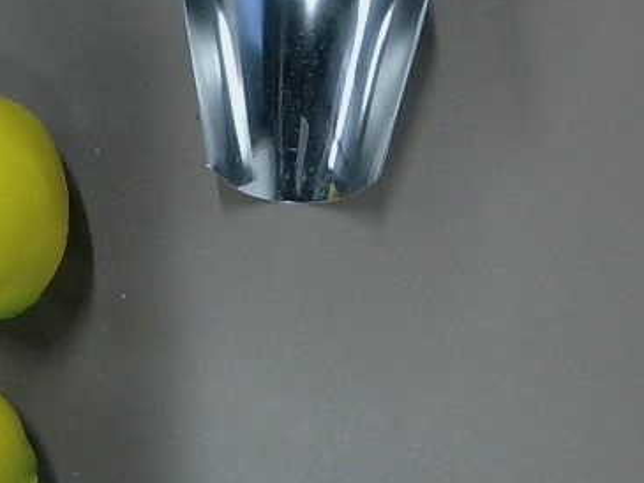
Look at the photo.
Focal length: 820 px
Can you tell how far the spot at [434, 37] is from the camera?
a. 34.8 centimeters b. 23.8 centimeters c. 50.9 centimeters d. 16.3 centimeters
a
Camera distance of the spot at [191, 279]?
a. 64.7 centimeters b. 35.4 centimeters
b
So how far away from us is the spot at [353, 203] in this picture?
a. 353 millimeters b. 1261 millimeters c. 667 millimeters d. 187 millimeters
a
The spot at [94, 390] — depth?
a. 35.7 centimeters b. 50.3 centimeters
a
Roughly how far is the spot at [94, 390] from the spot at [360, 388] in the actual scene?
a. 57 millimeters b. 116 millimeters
b
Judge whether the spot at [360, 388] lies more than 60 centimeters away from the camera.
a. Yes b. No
b
